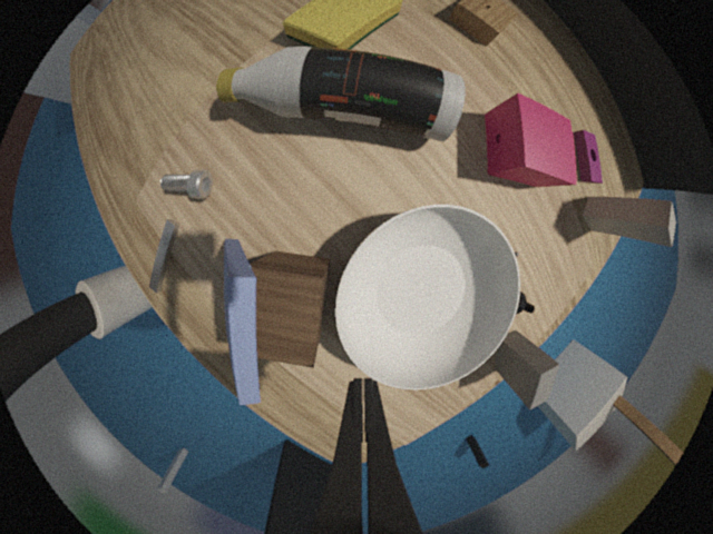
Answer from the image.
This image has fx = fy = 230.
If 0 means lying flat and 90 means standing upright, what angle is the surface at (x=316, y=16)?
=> 0°
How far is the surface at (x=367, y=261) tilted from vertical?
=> 50°
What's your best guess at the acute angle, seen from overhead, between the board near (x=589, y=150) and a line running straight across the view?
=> 83°
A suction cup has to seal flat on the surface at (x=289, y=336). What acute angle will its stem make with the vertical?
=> 0°
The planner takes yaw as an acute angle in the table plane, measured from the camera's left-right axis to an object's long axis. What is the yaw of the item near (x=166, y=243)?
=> 58°
